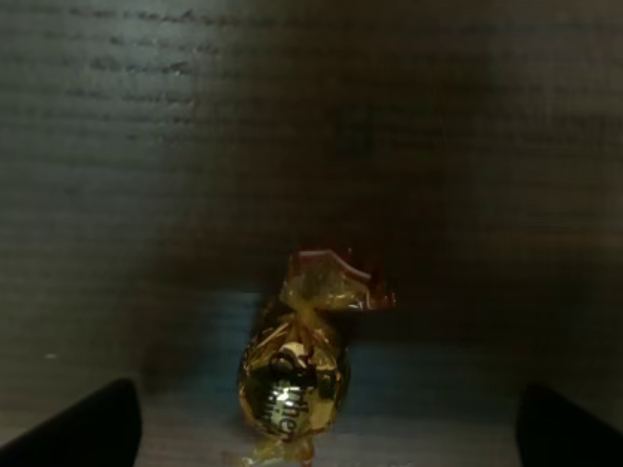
To be aimed dead at the gold foil-wrapped candy, I should move in my camera view up.
